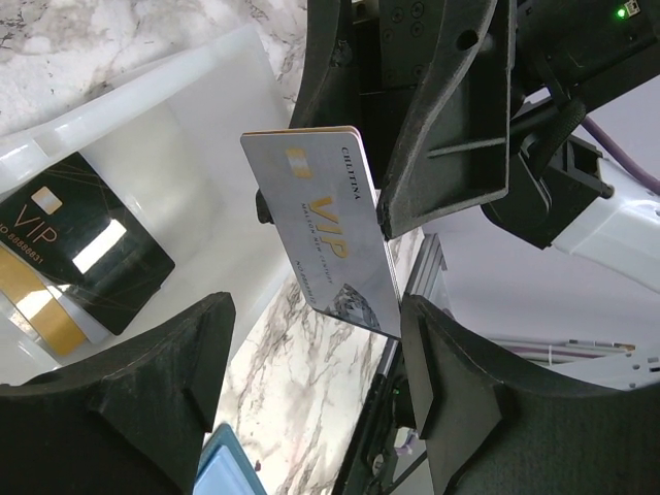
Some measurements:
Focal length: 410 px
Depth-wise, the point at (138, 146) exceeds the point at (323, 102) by 2.0 inches.
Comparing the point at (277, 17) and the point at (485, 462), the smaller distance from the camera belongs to the point at (485, 462).
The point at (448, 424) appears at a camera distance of 3.6 inches.
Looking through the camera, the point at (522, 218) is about 10.4 inches away.
